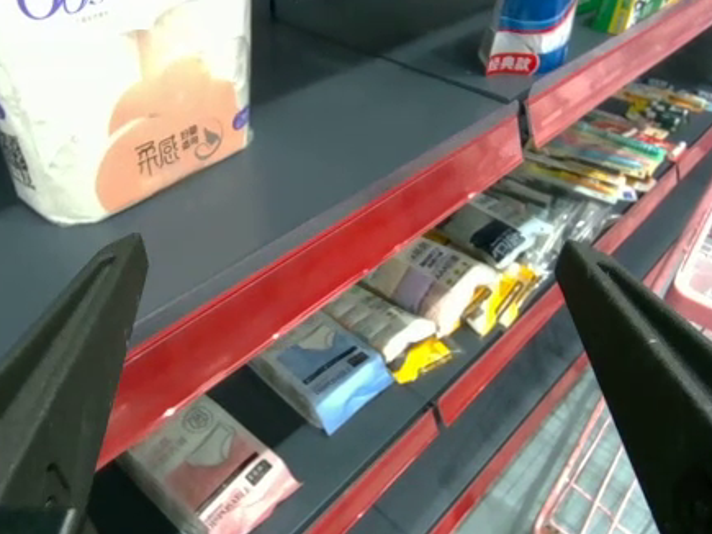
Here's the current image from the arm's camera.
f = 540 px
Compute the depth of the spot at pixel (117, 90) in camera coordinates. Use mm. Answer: ~277 mm
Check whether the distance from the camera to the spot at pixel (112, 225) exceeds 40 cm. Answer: no
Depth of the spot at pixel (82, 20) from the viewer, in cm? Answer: ~24.6 cm
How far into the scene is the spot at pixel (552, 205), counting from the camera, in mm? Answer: ~973 mm
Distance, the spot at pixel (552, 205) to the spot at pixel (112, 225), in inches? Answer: ~32.4 in
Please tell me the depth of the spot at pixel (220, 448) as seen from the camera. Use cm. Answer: ~62.6 cm
